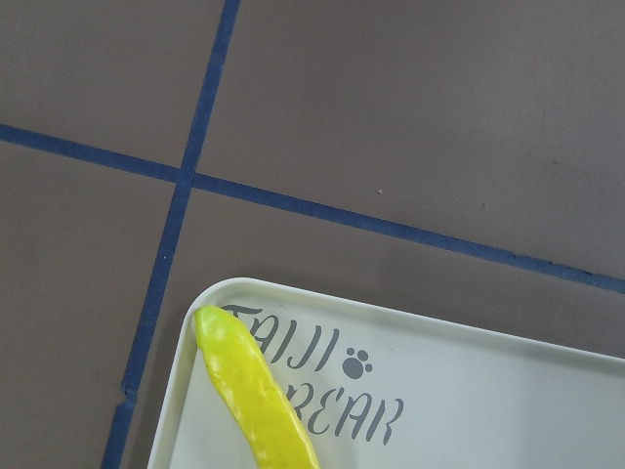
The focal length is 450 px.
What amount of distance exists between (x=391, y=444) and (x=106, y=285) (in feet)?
0.661

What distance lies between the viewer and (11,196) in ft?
0.878

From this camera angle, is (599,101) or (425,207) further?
(599,101)

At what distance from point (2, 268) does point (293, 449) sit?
0.644ft

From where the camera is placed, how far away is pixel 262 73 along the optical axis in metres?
0.309

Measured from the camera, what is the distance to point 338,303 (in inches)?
11.50

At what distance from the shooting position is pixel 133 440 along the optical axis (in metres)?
0.261

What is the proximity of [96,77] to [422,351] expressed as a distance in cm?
27.5

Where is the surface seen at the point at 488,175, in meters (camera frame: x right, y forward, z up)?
(0.129, 0.333, 0.045)

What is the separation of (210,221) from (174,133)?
6.2cm

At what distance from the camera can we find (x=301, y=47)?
31.8 centimetres

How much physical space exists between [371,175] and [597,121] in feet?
0.644

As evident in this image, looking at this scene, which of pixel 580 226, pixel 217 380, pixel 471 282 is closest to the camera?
pixel 217 380

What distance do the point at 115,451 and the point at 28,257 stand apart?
123 mm

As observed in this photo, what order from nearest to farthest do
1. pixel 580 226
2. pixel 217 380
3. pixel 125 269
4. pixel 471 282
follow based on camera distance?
pixel 217 380, pixel 125 269, pixel 471 282, pixel 580 226

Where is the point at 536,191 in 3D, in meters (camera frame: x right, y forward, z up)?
(0.167, 0.339, 0.034)

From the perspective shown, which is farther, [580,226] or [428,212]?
[580,226]

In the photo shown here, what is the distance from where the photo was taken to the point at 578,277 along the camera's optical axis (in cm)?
33.5

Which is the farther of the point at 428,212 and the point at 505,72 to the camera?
the point at 505,72

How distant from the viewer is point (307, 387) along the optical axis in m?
0.283

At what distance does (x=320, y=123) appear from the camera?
1.026 ft

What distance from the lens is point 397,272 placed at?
308 mm

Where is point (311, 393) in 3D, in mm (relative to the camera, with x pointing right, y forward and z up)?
(-1, 283, -97)
